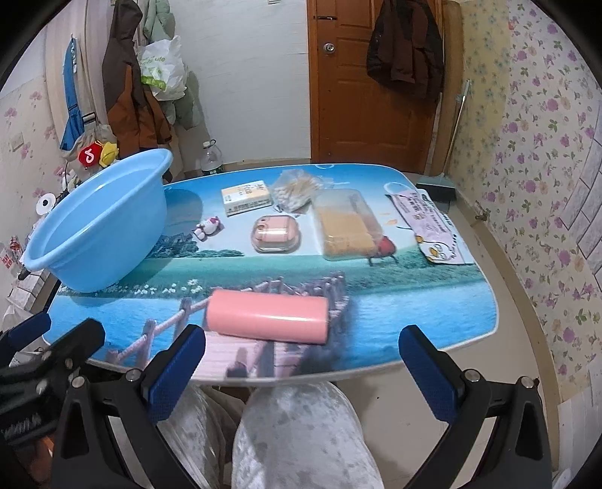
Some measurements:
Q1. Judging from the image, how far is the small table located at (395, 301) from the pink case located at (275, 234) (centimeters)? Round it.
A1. 13 cm

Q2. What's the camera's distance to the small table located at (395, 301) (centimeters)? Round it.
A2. 19 cm

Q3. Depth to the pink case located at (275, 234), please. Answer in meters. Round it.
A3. 0.22 m

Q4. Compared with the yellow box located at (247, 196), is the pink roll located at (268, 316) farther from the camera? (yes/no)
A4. no

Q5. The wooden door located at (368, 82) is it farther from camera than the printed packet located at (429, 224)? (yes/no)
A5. yes

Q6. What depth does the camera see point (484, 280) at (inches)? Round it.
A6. 8 in

